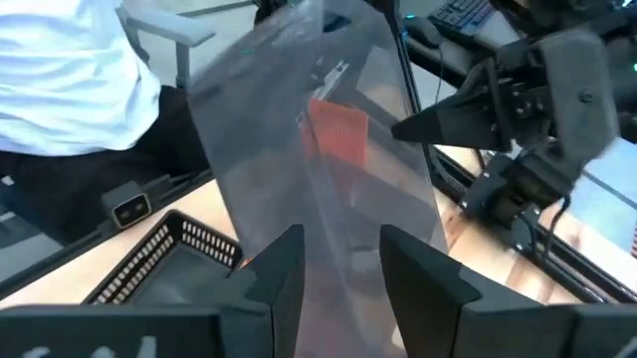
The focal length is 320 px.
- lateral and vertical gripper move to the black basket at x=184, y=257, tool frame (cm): left: 18 and down: 18
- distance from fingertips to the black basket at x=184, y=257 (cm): 36
